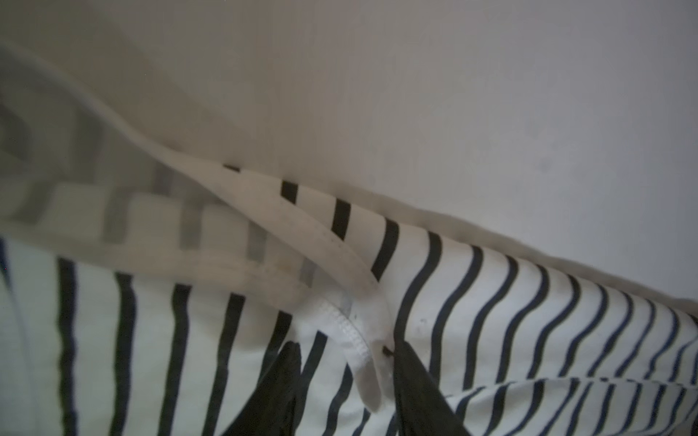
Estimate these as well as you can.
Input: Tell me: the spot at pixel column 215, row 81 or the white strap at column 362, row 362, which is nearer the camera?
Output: the spot at pixel column 215, row 81
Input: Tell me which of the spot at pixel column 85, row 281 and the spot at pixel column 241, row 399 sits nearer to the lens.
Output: the spot at pixel column 85, row 281
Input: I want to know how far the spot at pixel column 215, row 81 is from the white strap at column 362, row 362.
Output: 4.0 inches
